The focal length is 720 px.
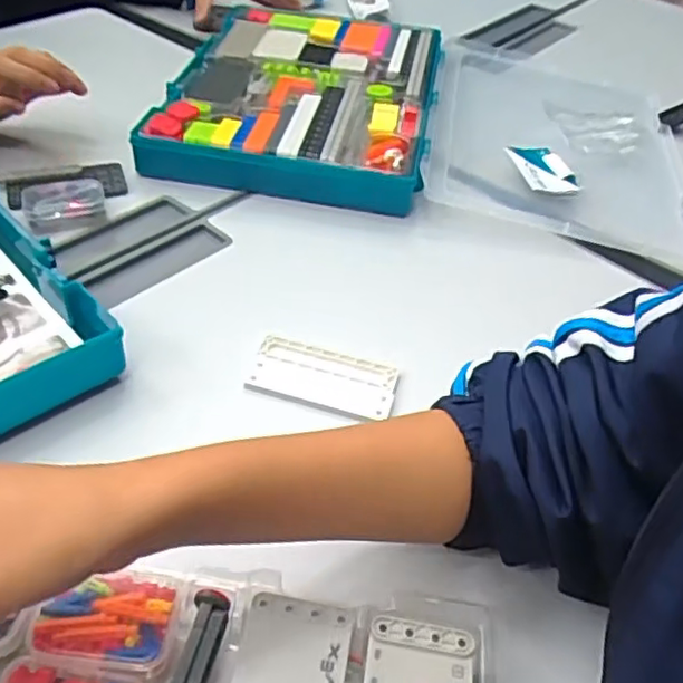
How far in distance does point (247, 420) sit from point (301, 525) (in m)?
0.168

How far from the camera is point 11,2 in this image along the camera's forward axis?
3.313 ft

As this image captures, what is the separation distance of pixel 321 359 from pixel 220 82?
0.403 meters

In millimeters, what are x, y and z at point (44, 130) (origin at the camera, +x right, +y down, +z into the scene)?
(-288, -205, 690)

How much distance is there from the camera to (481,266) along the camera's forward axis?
618 millimetres

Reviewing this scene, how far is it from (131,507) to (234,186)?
0.418 m

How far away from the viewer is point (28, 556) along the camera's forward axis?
0.862ft

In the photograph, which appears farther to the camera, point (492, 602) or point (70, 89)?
point (70, 89)

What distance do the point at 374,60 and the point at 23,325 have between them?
1.606ft

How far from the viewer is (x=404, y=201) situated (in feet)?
2.075

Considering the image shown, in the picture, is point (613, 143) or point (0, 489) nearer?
point (0, 489)

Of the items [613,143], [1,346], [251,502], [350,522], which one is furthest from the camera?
[613,143]

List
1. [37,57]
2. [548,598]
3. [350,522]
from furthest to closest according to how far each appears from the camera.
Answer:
[37,57], [548,598], [350,522]

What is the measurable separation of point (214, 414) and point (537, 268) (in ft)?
1.014

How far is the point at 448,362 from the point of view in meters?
0.656

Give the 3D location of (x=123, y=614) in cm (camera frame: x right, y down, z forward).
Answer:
(-10.3, 12.8, 33.8)

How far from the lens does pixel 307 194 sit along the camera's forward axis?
63.9cm

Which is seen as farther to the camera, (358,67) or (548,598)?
(358,67)

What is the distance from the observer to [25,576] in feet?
0.859

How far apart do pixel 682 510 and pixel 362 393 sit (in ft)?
0.972

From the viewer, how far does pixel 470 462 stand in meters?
0.353

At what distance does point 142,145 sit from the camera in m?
0.632

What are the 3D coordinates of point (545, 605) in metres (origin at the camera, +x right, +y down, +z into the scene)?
(0.111, 0.144, 0.391)
